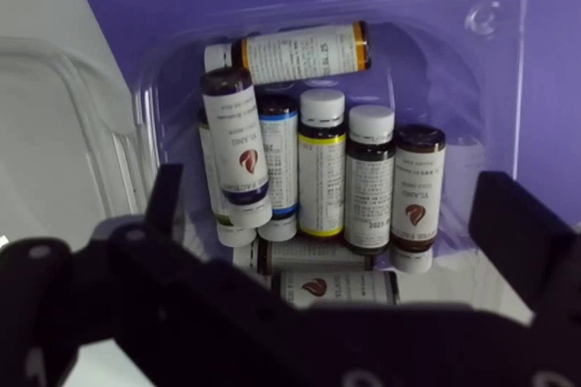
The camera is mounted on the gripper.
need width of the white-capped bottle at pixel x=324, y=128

About 2.2 cm.

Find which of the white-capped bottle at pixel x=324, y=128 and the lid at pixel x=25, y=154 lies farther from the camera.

It would be the lid.

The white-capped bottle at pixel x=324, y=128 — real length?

Best guess, 7.9 cm.

